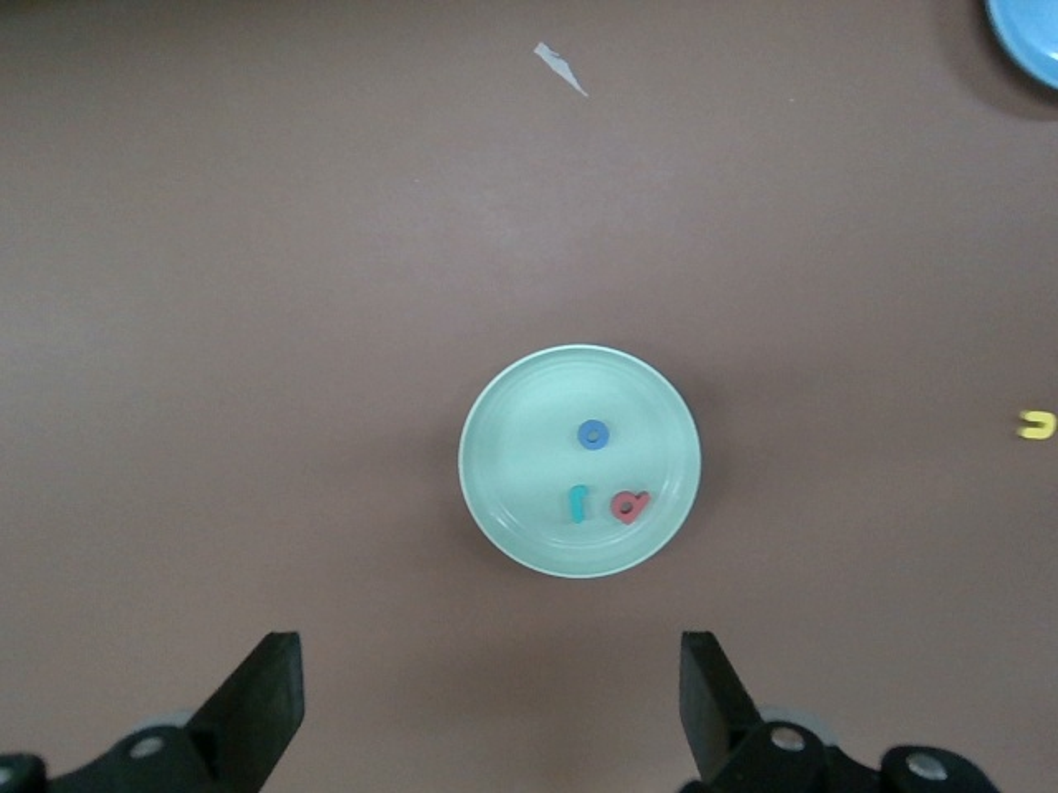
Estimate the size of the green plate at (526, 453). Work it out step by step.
Actual span ≈ 19.7 cm
Opposite edges: (460, 461), (700, 461)
Apparent span = 700 - 460 = 240 px
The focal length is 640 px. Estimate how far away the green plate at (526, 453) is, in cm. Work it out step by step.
Depth = focal length · actual span / apparent span = 640 · 19.7 / 240 = 52.5 cm
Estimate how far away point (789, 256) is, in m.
0.52
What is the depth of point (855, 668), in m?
0.58
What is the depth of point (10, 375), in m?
0.55
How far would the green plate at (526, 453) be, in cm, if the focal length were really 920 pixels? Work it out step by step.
Depth = focal length · actual span / apparent span = 920 · 19.7 / 240 = 75.5 cm
